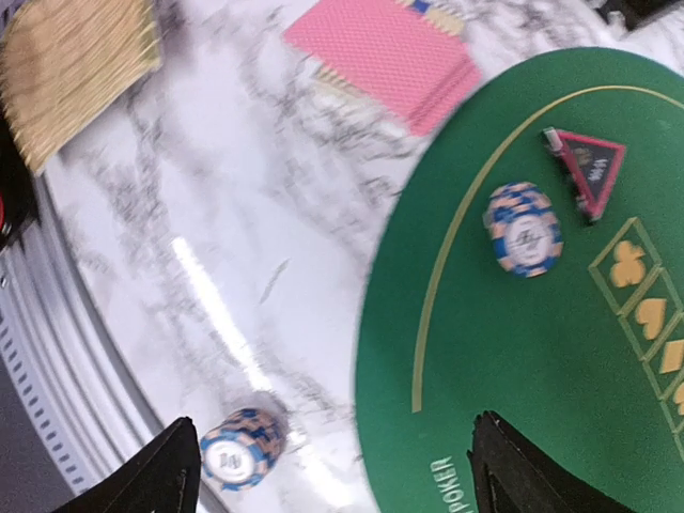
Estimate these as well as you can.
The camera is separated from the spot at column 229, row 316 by 8.4 in.
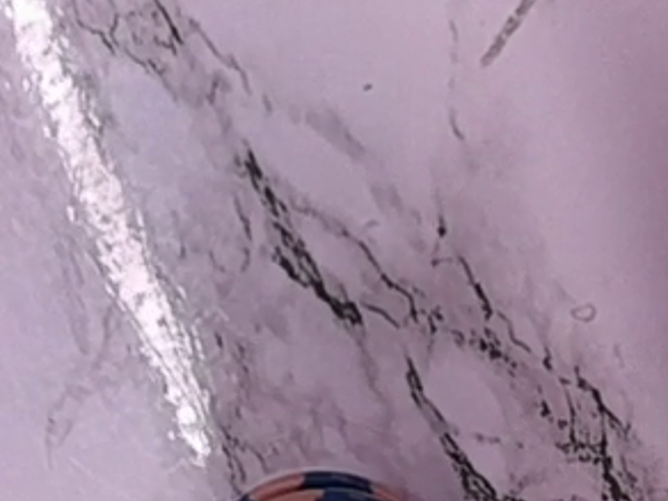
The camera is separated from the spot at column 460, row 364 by 4.7 in.
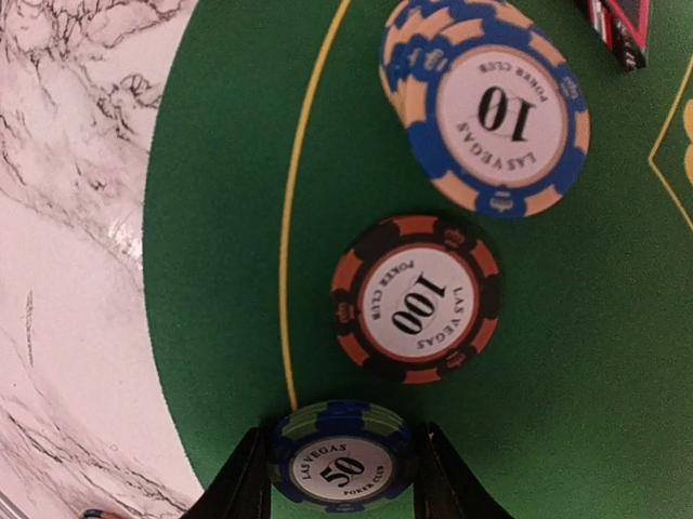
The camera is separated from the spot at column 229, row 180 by 3.3 in.
